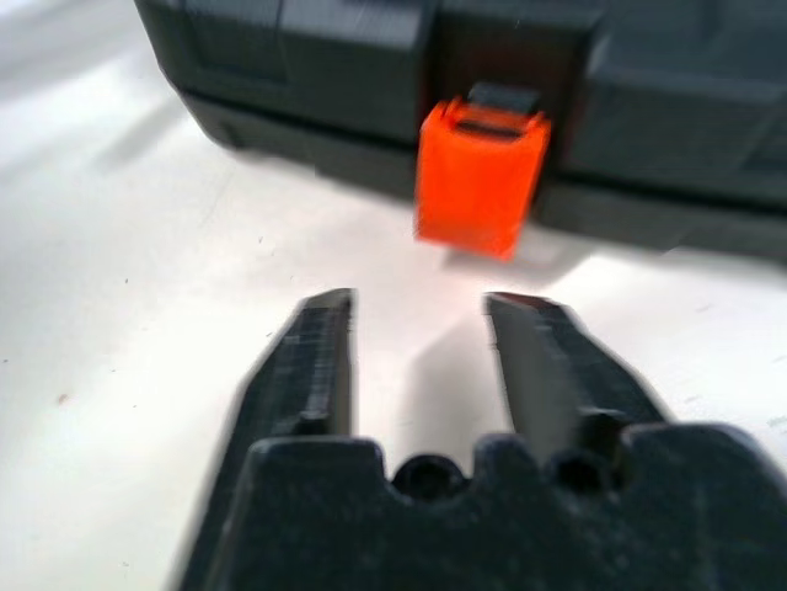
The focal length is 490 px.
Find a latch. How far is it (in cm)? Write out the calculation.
Location: (482, 179)
Endpoints: (455, 247), (497, 88)
Size in pixels = √((497 − 455)² + (247 − 88)²) = 164 px
Actual size ≈ 4.0 cm
Distance = focal length × actual size ÷ size in pixels = 490 × 4.0 ÷ 164 = 12.0 cm
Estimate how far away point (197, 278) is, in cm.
15.5
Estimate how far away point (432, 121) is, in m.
0.113
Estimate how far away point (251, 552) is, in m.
0.051
